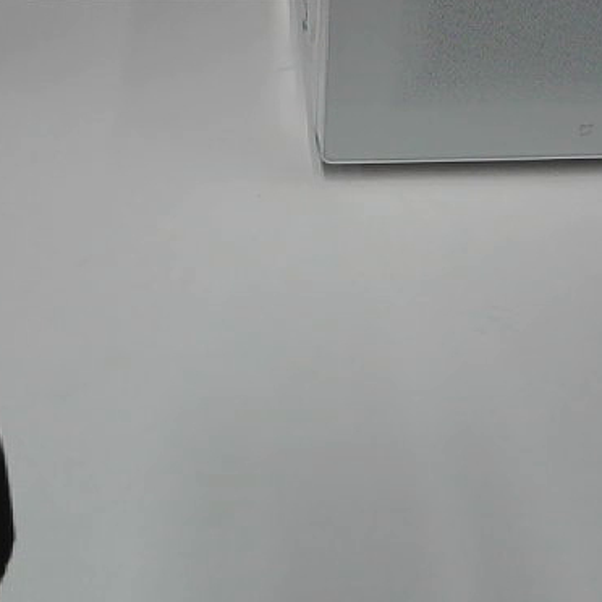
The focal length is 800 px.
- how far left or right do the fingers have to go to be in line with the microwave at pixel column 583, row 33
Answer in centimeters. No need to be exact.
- For the microwave at pixel column 583, row 33: 15 centimeters to the right.
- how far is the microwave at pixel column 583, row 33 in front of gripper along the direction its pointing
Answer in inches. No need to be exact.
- Looks like 15 inches.
